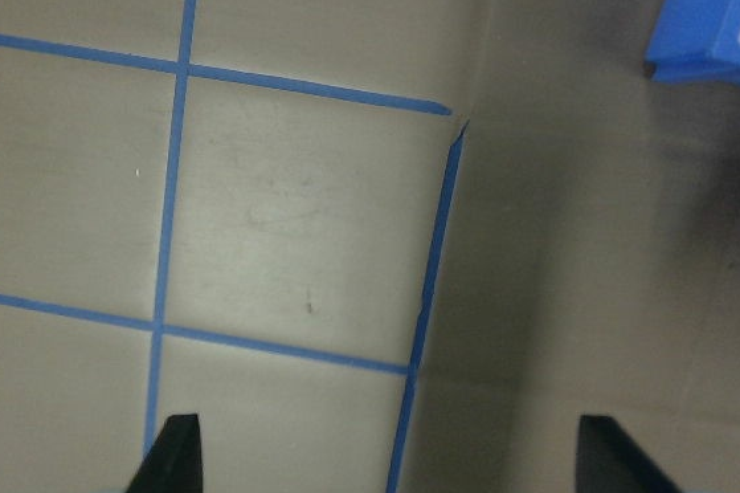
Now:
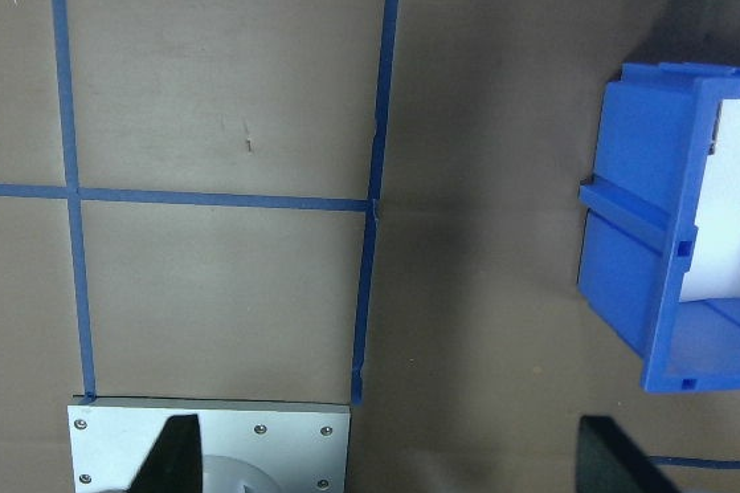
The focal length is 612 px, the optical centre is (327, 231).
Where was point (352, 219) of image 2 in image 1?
[394, 380]
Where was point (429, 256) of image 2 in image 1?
[460, 423]
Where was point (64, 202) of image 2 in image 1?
[149, 333]
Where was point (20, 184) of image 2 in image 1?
[116, 316]
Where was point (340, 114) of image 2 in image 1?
[391, 291]
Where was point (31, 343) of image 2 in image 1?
[102, 449]
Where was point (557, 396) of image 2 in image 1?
out of view
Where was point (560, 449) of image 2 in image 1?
out of view
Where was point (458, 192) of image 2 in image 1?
[491, 370]
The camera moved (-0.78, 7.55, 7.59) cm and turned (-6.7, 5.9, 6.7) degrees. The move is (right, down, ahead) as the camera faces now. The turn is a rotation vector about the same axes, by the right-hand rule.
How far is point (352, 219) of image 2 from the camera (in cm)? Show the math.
In image 1: (394, 380)
Lens distortion: small
Corrected for the turn = (394, 380) rotated by (6.7, -5.9, -6.7) degrees = (342, 300)
Disparity in y = 300 - 219 = 81 px
Pixels from centre = 300 - 231 = 69 px
Depth = (focal length * move down - pixels from centre * move ahead) / disparity = (612 * 7.55 - 69 * 7.59) / 81 = (4620.6 - 523.71) / 81 = 4096.89 / 81 = 50.6 cm
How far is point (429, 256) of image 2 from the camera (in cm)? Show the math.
In image 1: (460, 423)
Lens distortion: small
Corrected for the turn = (460, 423) rotated by (6.7, -5.9, -6.7) degrees = (409, 332)
Disparity in y = 332 - 256 = 76 px
Pixels from centre = 332 - 231 = 101 px
Depth = (focal length * move down - pixels from centre * move ahead) / disparity = (612 * 7.55 - 101 * 7.59) / 76 = (4620.6 - 766.59) / 76 = 3854.01 / 76 = 50.7 cm
